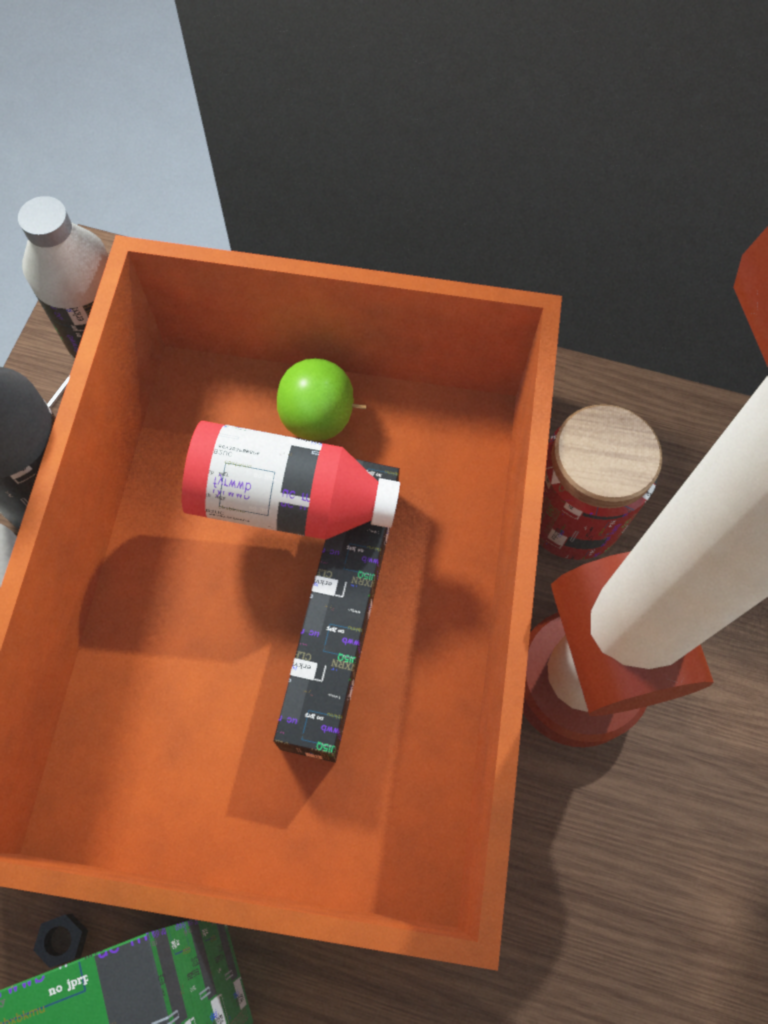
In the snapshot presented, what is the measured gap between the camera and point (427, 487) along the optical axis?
660 millimetres

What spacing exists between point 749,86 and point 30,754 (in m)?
0.752

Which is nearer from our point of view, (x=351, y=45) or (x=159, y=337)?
(x=159, y=337)

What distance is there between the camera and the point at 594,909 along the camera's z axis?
0.558 metres

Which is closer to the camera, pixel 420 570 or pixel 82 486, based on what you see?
pixel 82 486

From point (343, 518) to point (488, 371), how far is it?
184 mm

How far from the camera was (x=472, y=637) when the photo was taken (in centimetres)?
61.9

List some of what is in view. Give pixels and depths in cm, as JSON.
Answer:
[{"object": "box", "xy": [333, 637], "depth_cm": 57.0}, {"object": "bottle", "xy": [281, 483], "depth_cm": 54.5}]

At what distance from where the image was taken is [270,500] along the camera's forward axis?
0.547 meters

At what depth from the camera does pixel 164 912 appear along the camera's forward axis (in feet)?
1.459

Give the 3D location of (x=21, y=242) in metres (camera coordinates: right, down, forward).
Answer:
(-0.747, -0.555, 1.836)

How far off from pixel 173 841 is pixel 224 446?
0.830 ft

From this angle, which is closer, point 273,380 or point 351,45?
point 273,380

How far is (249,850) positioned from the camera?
565 mm

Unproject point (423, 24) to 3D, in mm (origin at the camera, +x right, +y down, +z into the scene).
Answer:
(34, -426, 778)

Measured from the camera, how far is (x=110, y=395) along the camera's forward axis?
1.970 feet

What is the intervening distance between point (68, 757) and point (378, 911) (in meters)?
0.224

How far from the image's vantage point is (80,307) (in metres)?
0.613
